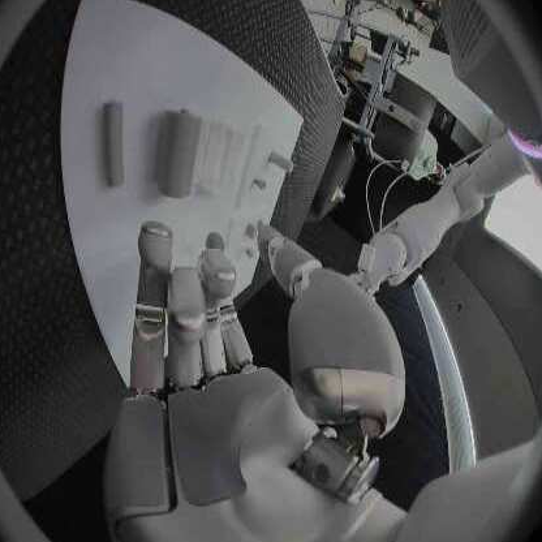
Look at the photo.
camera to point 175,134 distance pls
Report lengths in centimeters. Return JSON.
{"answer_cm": 10.6}
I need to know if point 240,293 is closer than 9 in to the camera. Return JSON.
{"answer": false}
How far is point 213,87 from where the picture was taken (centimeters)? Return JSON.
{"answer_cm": 13.1}
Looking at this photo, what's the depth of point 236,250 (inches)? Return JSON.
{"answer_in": 13.5}
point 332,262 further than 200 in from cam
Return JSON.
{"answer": false}
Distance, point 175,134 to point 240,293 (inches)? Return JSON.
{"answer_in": 15.9}
